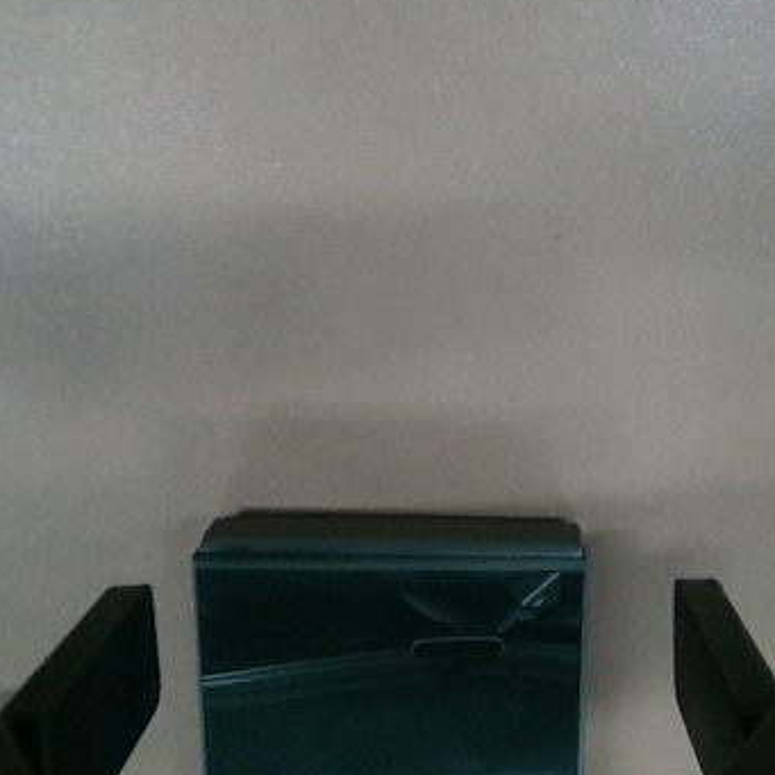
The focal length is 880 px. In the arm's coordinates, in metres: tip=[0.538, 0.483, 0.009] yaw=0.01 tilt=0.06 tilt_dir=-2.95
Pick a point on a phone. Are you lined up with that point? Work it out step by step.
Phone: at (392, 662)
Where the gripper would land: (415, 598)
Error right in the picture ≈ -0.003 m
Error up in the picture ≈ -0.008 m
Picture right, in the arm's axes = (cos(yaw), sin(yaw)) = (cos(0.01), sin(0.01)) = (1.000, 0.010)
Picture up, in the arm's axes = (-sin(yaw), cos(yaw)) = (-0.010, 1.000)
Move = error right * picture right + error up * picture up = -0.003 * (1.000, 0.010) + (-0.008) * (-0.010, 1.000) = (-0.003, -0.008) m
New position = tip + move = (0.538, 0.483) + (-0.003, -0.008) = (0.535, 0.475) m
Length of the move = sqrt((-0.003)^2 + (-0.008)^2) = 0.009 m
Lined up (within 0.02 m)? 0.009 < 0.02, so yes
